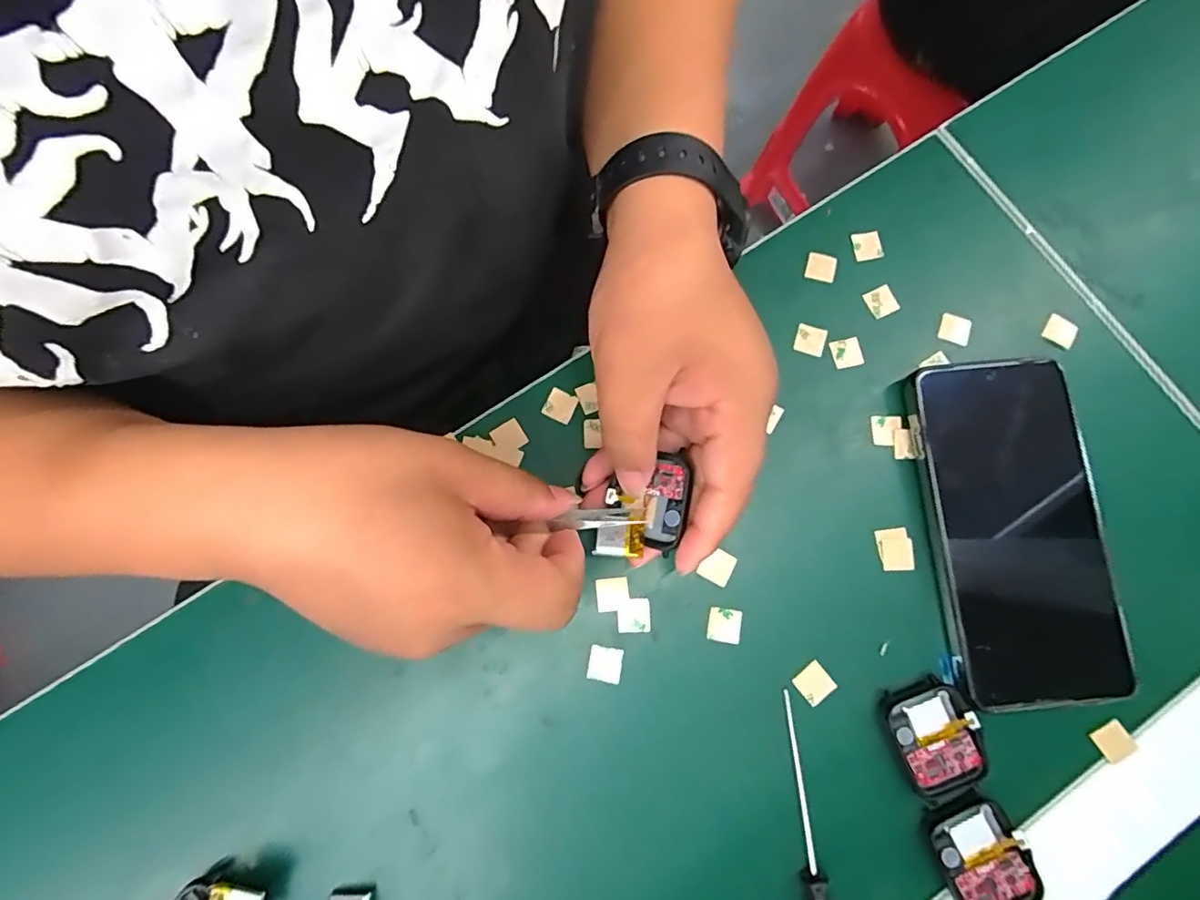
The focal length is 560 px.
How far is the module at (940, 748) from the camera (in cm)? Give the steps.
Endpoints: (915, 682), (960, 792)
Physical size ≈ 5.4 cm
Size in pixels = √((960 − 915)² + (792 − 682)²) = 119 px
Depth = focal length × physical size ÷ size in pixels = 560 × 5.4 ÷ 119 = 25.4 cm
